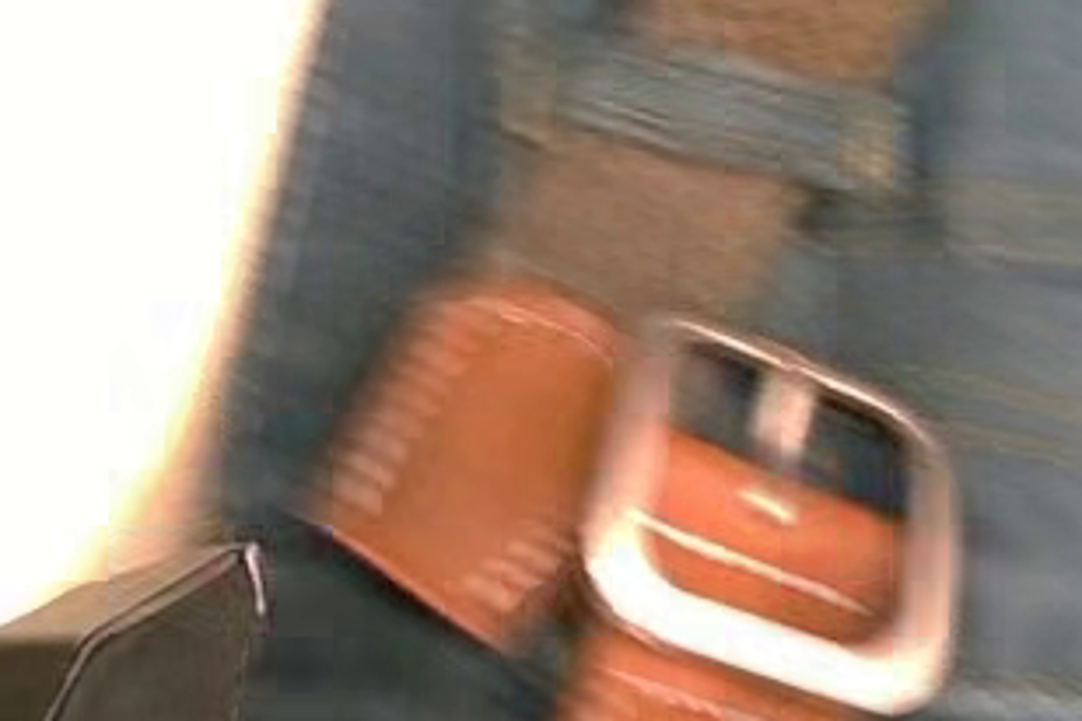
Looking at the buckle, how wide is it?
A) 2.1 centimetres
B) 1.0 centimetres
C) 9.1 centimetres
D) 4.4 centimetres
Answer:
D)
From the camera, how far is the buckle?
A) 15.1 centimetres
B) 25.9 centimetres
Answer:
A)
